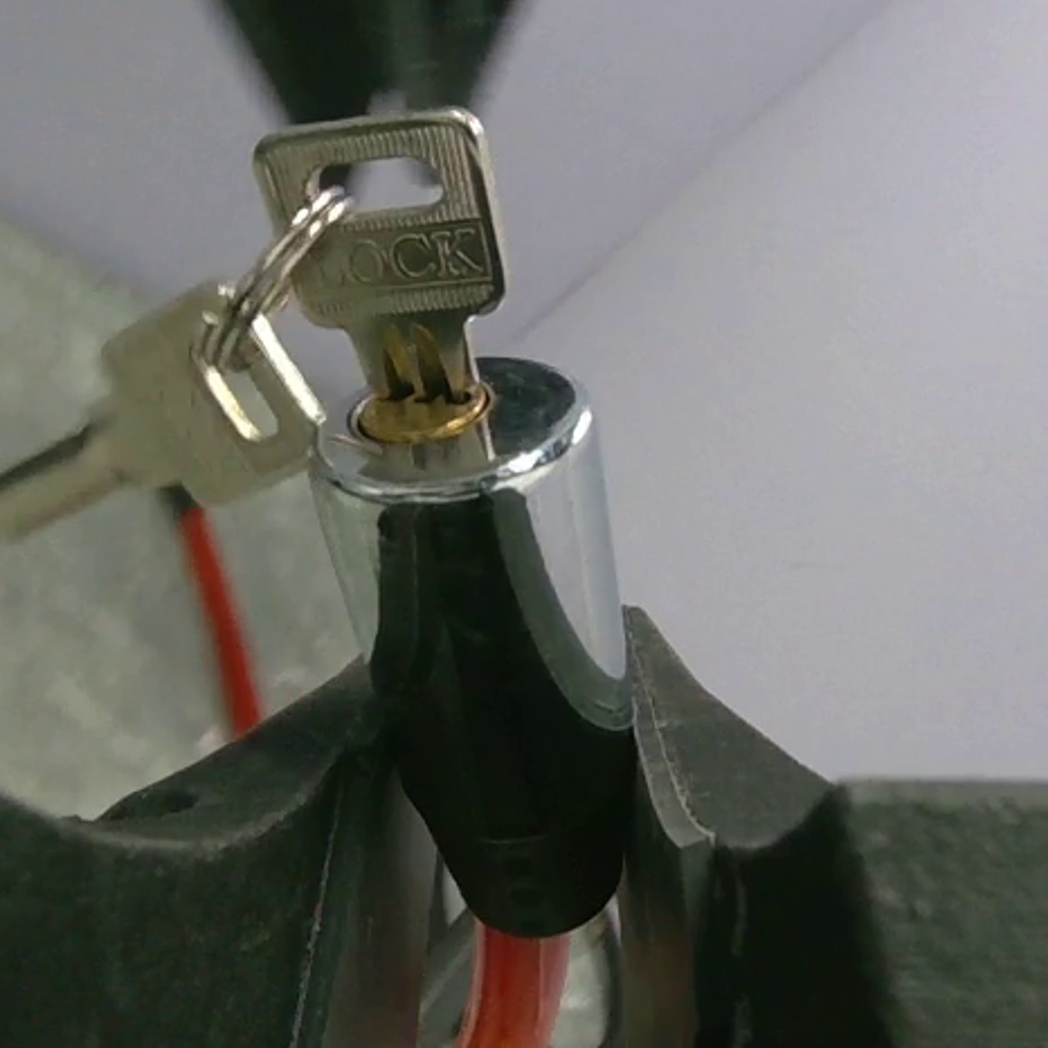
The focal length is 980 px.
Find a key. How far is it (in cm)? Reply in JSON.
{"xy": [401, 273], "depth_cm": 8.4}
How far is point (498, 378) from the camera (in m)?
0.095
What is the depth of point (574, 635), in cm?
9.3
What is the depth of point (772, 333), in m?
0.667
